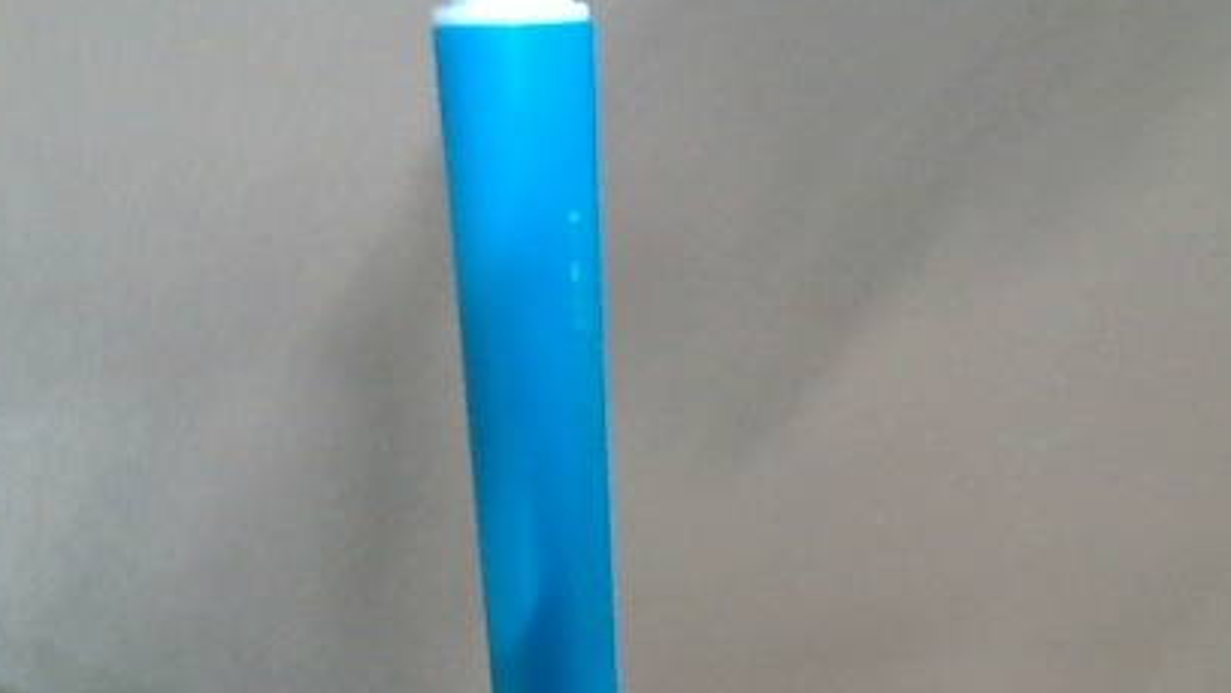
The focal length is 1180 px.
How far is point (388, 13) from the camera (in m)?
0.205
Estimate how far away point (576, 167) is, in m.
0.111
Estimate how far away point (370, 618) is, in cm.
24.8
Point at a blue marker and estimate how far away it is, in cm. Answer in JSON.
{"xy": [509, 28], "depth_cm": 10.3}
